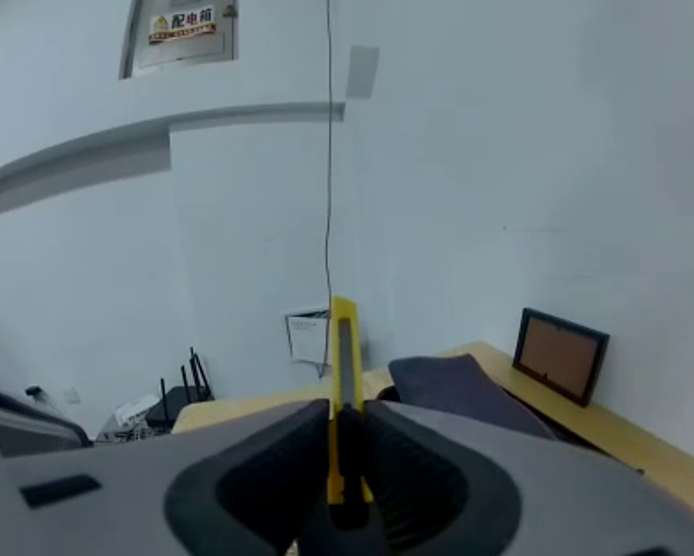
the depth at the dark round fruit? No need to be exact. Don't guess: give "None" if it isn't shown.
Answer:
None
knife visible?
Answer:
Yep
Give me the depth of pixel [432, 69]. No need to be exact.
Answer:
52 centimetres
